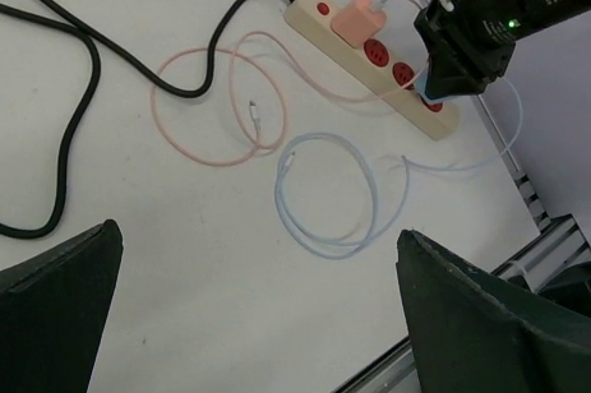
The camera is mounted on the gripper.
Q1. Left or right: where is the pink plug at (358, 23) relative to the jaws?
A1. right

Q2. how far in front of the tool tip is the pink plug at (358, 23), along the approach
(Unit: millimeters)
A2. 385

